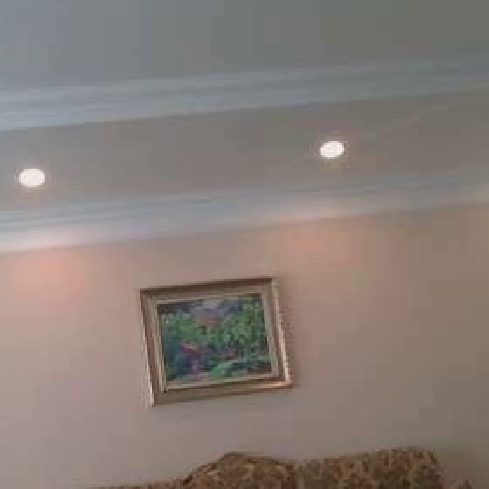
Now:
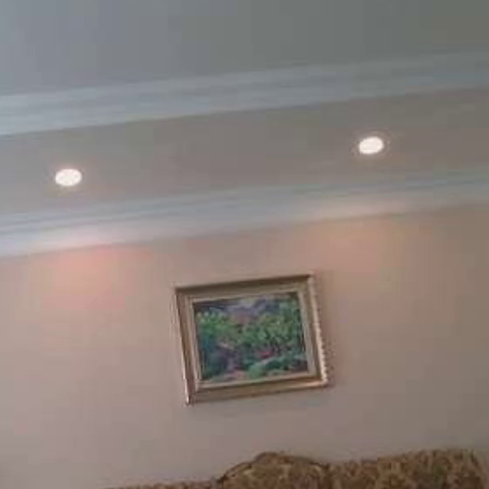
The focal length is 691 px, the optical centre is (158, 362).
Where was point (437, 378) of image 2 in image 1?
[397, 378]
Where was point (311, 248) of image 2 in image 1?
[274, 251]
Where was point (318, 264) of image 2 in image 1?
[282, 266]
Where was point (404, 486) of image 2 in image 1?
[365, 484]
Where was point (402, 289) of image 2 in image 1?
[363, 291]
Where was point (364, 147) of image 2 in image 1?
[325, 151]
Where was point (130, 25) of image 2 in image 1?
[94, 24]
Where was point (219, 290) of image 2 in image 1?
[183, 292]
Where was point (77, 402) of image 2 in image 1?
[41, 404]
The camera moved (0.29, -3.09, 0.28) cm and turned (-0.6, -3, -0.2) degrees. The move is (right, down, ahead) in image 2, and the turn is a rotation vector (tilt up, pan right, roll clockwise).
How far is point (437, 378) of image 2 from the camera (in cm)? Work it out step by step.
In image 1: (397, 378)
Lens distortion: small
Without the rotation = (397, 378) rotated by (0.6, 3, 0.2) degrees = (438, 372)
Disparity in y = 372 - 378 = -6 px, too small to triangulate
Depth ≈ 390.9 cm
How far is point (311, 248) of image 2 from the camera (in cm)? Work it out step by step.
In image 1: (274, 251)
Lens distortion: small
Without the rotation = (274, 251) rotated by (0.6, 3, 0.2) degrees = (312, 243)
Disparity in y = 243 - 248 = -5 px, too small to triangulate
Depth ≈ 399.6 cm
